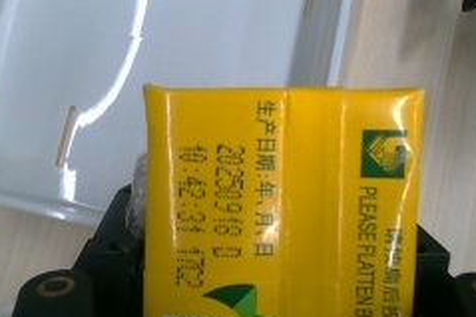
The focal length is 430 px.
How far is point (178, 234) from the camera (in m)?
0.069
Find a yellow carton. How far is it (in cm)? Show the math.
Location: (283, 166)
Edge pixels: (146, 255), (415, 257)
Size in pixels = √((415 - 146)² + (257 - 255)²) = 269 px
Actual size ≈ 4.4 cm
Depth = focal length × actual size / size in pixels = 430 × 4.4 / 269 = 7.0 cm
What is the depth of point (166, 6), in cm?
25.6
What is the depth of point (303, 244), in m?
0.069
